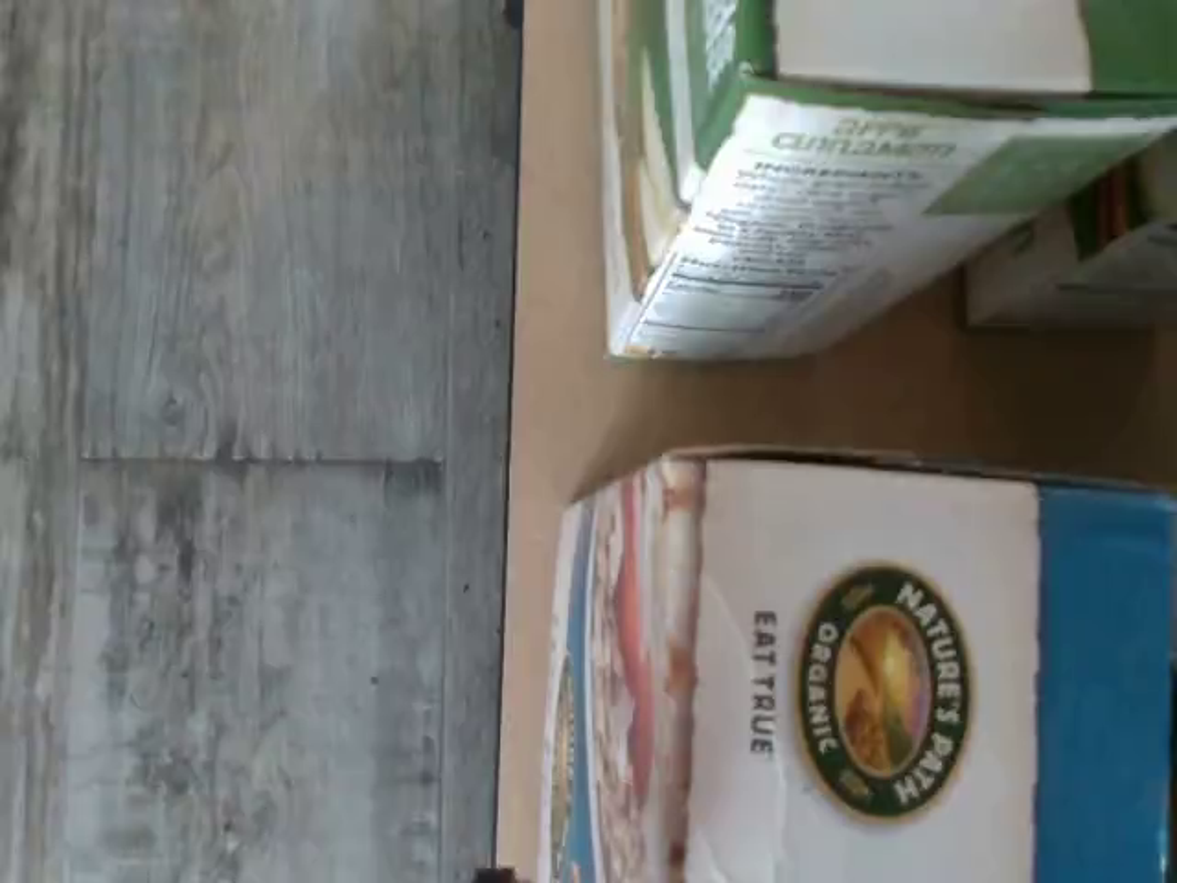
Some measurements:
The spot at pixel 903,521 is 205 mm above the shelf.
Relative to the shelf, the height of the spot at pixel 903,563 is 205 mm.
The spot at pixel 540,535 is 0 mm above the shelf.
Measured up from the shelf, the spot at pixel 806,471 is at 205 mm.
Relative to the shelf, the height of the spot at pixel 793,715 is 207 mm.
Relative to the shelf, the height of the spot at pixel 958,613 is 205 mm.
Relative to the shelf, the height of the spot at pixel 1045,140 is 191 mm.
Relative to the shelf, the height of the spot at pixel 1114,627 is 205 mm.
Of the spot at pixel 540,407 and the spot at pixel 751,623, the spot at pixel 751,623 is higher.
